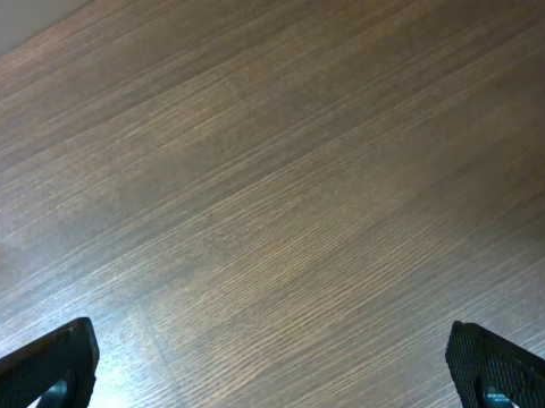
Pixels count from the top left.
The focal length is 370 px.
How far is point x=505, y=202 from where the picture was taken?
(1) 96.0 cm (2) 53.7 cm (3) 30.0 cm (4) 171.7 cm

(3)

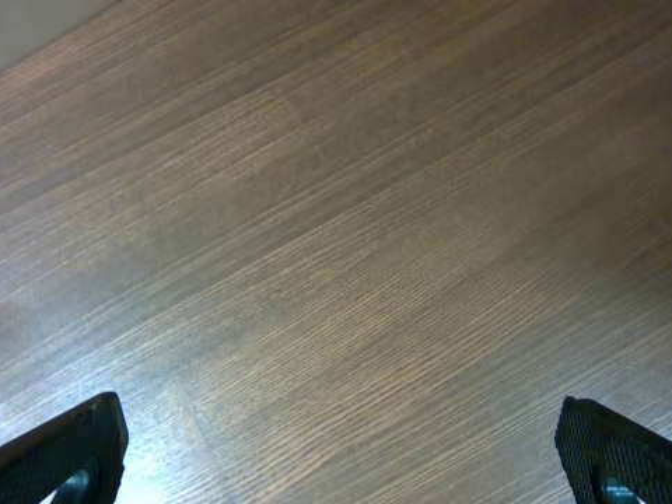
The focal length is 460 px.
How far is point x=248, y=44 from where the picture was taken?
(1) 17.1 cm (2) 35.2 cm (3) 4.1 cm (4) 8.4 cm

(2)

